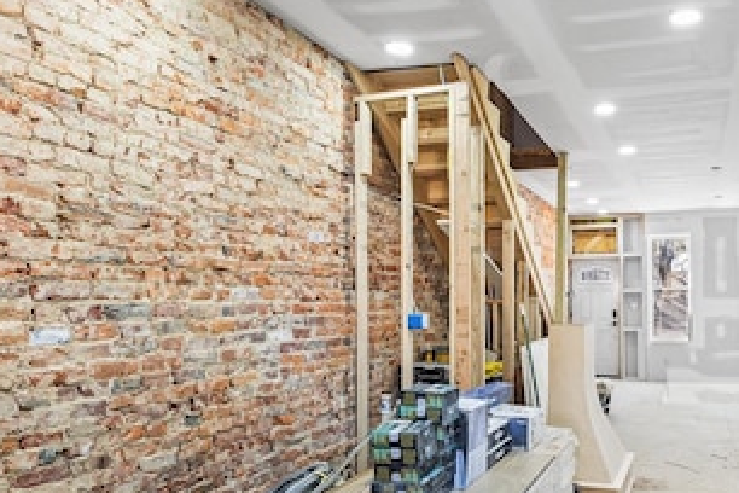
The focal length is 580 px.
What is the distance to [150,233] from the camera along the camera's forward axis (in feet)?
9.49

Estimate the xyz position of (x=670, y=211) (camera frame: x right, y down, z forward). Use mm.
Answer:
(5259, -620, 9186)

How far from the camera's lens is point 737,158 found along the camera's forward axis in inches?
221

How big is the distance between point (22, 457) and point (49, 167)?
1.04m

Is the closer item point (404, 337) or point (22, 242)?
point (22, 242)

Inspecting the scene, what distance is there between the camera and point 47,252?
2504mm

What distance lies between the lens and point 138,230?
9.34 feet

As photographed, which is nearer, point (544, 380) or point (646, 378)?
point (544, 380)

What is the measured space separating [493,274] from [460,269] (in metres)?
1.55

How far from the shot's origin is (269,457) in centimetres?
345

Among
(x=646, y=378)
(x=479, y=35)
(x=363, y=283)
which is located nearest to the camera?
(x=479, y=35)

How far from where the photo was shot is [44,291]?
2484mm

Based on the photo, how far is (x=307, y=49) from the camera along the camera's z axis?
390 centimetres

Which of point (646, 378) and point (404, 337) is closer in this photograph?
point (404, 337)

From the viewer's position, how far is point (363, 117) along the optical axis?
4.21 meters

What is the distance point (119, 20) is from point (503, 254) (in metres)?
3.12

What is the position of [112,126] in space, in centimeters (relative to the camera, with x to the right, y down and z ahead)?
(-98, -48, 276)

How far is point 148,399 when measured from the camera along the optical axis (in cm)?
282

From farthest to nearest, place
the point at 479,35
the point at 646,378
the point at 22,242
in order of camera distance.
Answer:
the point at 646,378
the point at 479,35
the point at 22,242

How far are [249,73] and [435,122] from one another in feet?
5.10

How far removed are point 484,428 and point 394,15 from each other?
2.33 m

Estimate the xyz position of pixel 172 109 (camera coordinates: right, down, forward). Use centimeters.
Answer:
(-83, -62, 302)

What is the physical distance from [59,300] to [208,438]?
1000 millimetres
